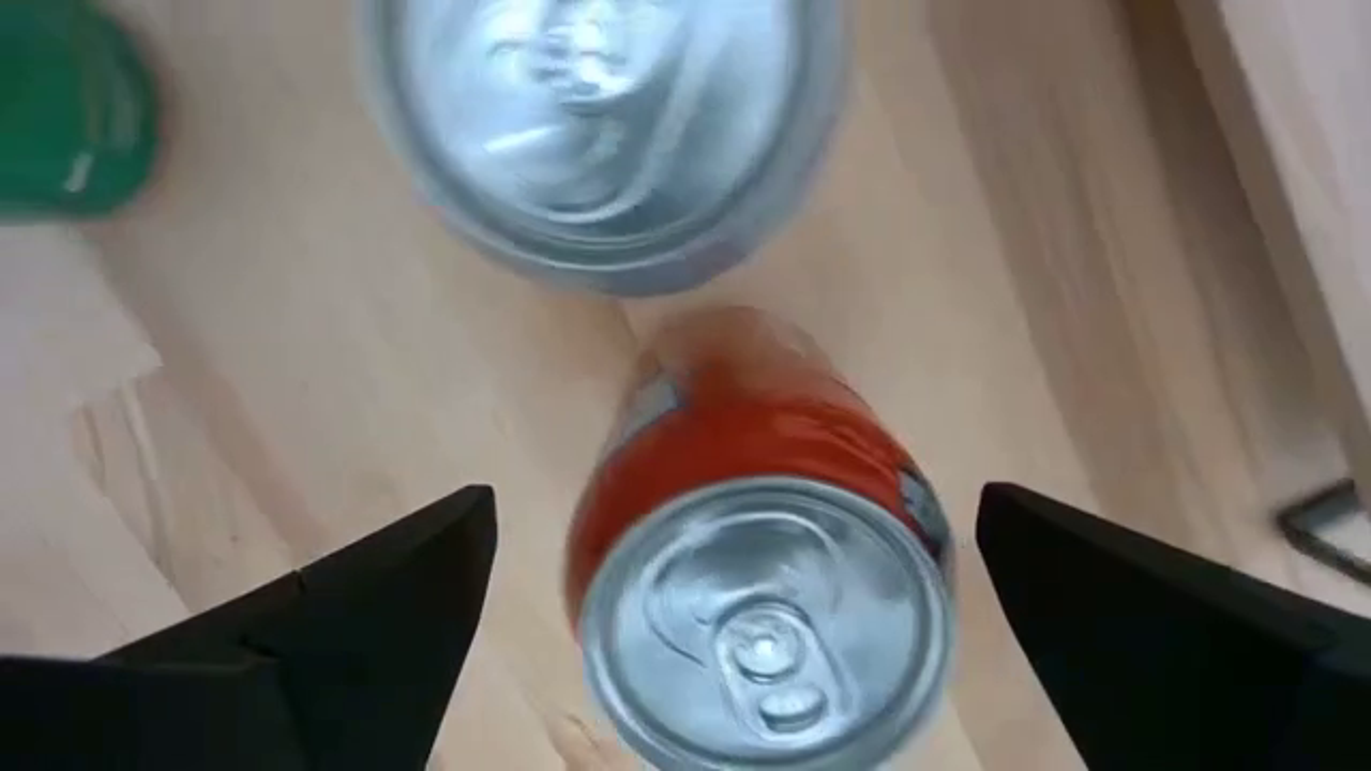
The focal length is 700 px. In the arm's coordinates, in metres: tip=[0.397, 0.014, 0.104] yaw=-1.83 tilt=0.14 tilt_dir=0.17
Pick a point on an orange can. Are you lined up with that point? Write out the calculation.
Orange can: pixel (765, 577)
Going straight down, the gripper lands at: (749, 508)
Gap right in the image ≈ 0.002 m
Gap up in the image ≈ -0.004 m
Image right, in the arm's axes = (cos(yaw), sin(yaw)) = (cos(-1.83), sin(-1.83)) = (-0.256, -0.967)
Image up, in the arm's axes = (-sin(yaw), cos(yaw)) = (0.967, -0.256)
Move = gap right × image right + gap up × image up = 0.002 × (-0.256, -0.967) + (-0.004) × (0.967, -0.256) = (-0.004, -0.001) m
Target = tip + move = (0.397, 0.014) + (-0.004, -0.001) = (0.393, 0.013) m
Length of the move = √((-0.004)² + (-0.001)²) = 0.004 m
Lined up (within 0.02 m)? 0.004 < 0.02, so yes
